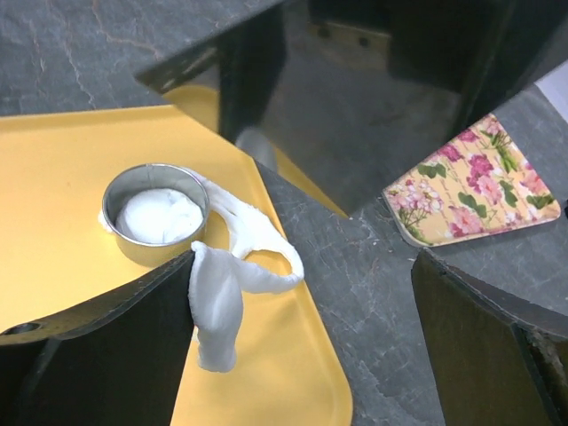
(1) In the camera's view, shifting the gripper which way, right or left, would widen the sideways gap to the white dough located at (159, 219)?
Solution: right
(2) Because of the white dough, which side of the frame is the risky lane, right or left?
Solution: left
